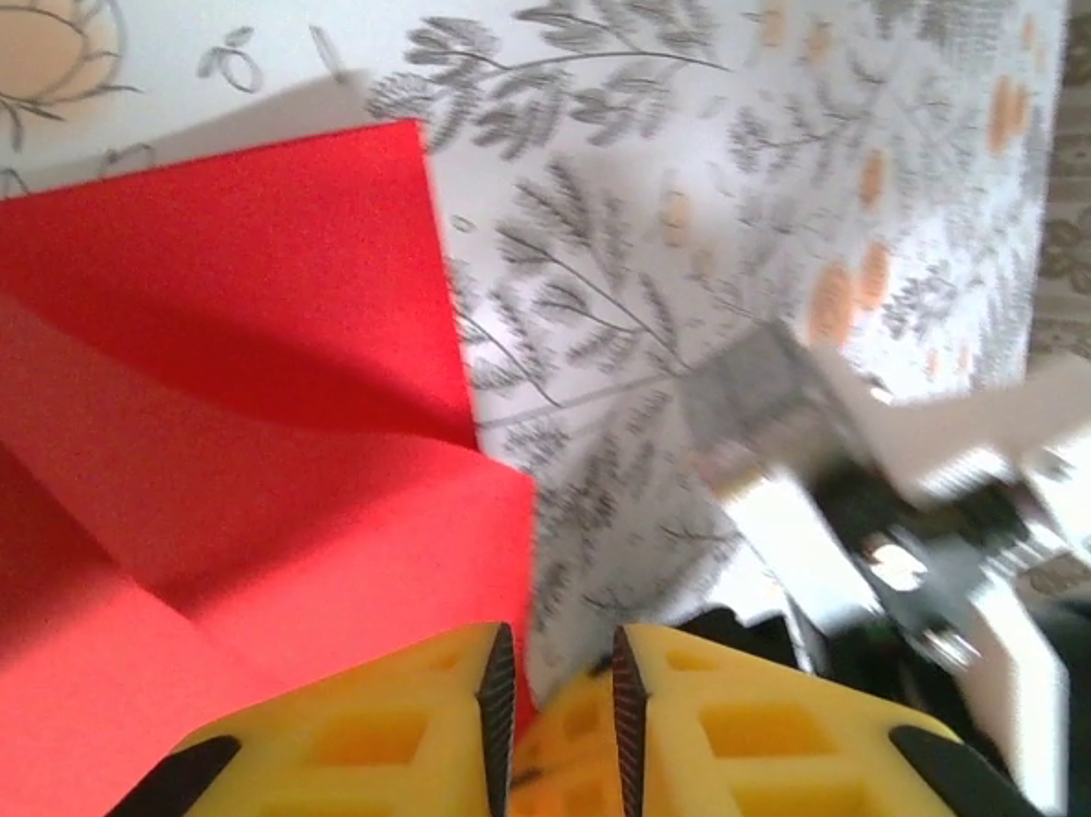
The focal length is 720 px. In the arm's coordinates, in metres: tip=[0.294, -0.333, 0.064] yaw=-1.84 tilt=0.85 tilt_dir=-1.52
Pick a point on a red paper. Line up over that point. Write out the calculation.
Red paper: pixel (232, 497)
Spot straight below the gripper: (368, 556)
Offset right in the picture ~ -0.021 m
Offset up in the picture ~ 0.017 m
Picture right, in the arm's axes = (cos(yaw), sin(yaw)) = (cos(-1.84), sin(-1.84)) = (-0.266, -0.964)
Picture up, in the arm's axes = (-sin(yaw), cos(yaw)) = (0.964, -0.266)
Move = offset right * picture right + offset up * picture up = -0.021 * (-0.266, -0.964) + 0.017 * (0.964, -0.266) = (0.022, 0.016) m
Goal = tip + move = (0.294, -0.333) + (0.022, 0.016) = (0.316, -0.317) m
Length of the move = sqrt(0.022**2 + 0.016**2) = 0.027 m
Already lined up (within 0.02 m)? 0.027 >= 0.02, so no
